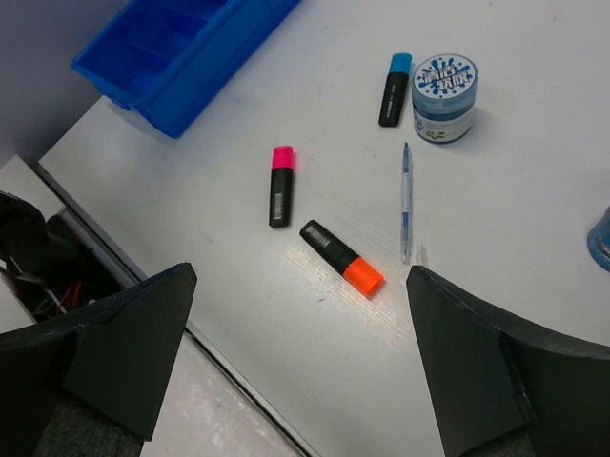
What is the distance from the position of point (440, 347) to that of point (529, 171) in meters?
0.338

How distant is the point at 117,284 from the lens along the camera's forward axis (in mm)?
459

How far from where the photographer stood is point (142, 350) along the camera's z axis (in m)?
0.107

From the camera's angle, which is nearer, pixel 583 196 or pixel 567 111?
pixel 583 196

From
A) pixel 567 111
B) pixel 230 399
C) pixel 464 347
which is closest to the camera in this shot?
pixel 464 347

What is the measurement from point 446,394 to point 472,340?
0.089 feet

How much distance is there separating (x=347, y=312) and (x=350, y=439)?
0.365ft

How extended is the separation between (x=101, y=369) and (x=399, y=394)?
0.973 feet

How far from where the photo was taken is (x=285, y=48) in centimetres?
56.5

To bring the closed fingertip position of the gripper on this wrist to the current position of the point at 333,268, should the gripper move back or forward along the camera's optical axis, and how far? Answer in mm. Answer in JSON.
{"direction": "forward", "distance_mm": 246}

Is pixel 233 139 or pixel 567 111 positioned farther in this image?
pixel 233 139

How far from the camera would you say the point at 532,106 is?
0.409 meters

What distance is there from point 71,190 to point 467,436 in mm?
637

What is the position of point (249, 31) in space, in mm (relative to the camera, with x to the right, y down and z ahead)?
(-96, -290, 554)

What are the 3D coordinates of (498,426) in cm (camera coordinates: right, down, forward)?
(3.8, 4.1, 7.6)

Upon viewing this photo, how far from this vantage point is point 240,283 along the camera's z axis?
42.1 cm

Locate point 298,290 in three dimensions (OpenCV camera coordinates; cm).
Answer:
(-1.5, 6.9, 39.7)

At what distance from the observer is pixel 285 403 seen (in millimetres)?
353

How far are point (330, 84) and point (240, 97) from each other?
135mm

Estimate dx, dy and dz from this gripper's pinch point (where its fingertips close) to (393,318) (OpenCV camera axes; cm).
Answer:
(8.2, 7.0, 20.8)

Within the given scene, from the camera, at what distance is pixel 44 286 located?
0.462 meters

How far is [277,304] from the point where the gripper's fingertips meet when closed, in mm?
258

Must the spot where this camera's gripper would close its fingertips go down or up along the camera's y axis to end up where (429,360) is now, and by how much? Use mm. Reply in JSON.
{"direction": "down", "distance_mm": 25}

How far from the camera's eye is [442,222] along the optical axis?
383mm

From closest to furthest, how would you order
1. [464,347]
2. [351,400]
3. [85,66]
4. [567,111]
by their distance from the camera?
1. [464,347]
2. [351,400]
3. [567,111]
4. [85,66]

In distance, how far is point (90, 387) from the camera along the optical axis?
0.082m

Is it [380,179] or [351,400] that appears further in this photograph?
[380,179]
